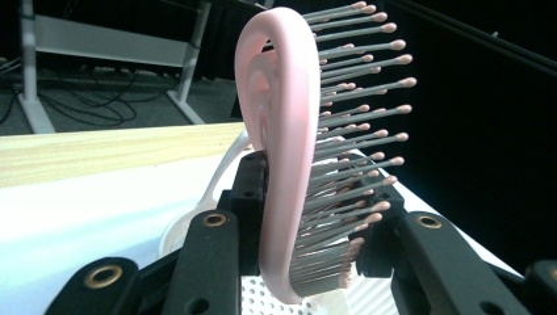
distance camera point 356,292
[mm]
279 millimetres
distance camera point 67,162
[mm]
288 millimetres
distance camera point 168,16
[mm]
1609 millimetres
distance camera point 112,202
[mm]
248 millimetres
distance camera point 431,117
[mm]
1160 millimetres
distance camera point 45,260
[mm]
191 millimetres
